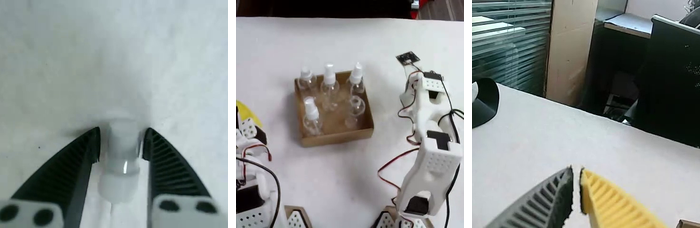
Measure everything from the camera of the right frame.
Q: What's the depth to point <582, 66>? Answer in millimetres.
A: 1651 millimetres.
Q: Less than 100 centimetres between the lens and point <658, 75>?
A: Yes.
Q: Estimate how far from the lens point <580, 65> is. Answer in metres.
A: 1.622 metres.
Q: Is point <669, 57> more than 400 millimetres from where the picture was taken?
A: Yes.
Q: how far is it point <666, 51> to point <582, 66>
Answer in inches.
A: 43.6 inches.
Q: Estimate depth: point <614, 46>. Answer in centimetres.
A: 196.2 centimetres.
